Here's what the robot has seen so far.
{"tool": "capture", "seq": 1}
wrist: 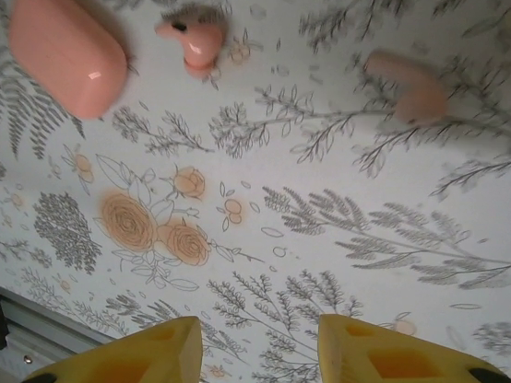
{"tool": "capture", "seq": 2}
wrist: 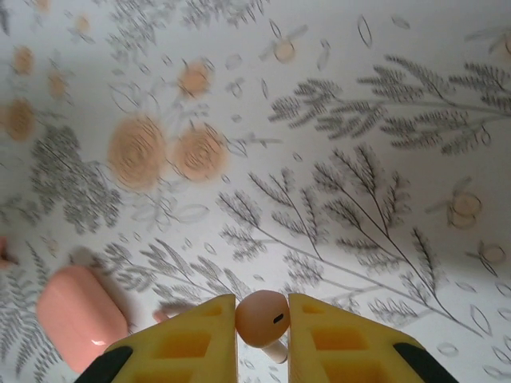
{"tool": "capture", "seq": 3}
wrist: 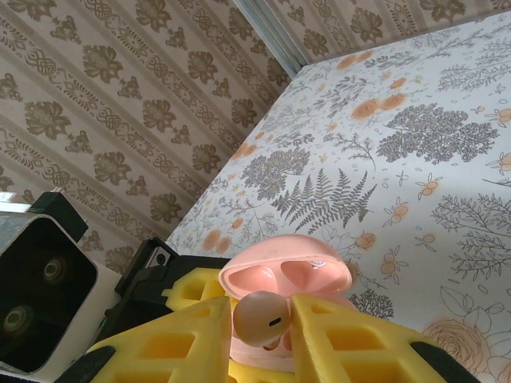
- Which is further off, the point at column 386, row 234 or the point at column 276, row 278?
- the point at column 386, row 234
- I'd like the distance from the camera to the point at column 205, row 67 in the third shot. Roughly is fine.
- about 67 centimeters
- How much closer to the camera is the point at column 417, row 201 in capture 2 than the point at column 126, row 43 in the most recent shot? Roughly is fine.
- 46 centimeters
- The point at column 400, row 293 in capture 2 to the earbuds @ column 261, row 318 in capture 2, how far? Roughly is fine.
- about 7 centimeters
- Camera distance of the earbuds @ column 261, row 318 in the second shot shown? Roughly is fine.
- about 8 centimeters
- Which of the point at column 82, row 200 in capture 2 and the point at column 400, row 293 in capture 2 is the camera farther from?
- the point at column 82, row 200 in capture 2
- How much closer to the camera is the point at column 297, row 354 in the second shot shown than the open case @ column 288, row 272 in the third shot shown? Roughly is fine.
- 5 centimeters
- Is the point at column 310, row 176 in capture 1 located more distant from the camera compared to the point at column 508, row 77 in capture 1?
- yes
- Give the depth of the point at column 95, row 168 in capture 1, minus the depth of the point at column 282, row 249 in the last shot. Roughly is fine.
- 10 centimeters
